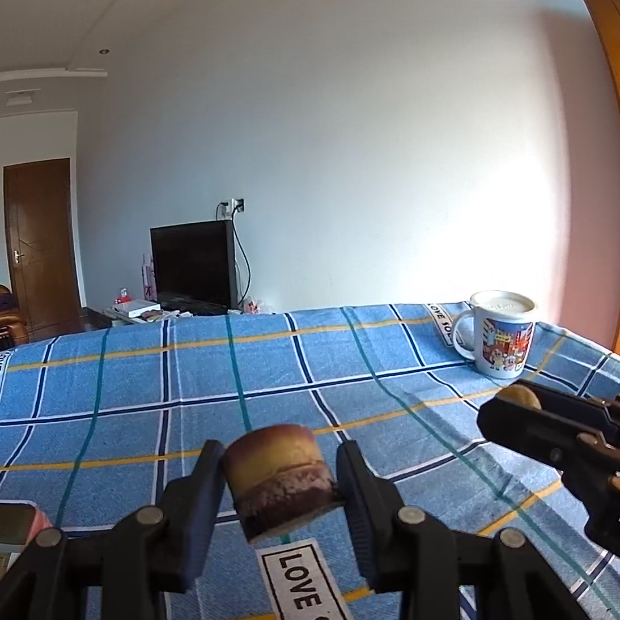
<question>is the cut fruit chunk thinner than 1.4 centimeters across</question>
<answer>no</answer>
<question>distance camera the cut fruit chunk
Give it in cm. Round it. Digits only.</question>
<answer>9</answer>
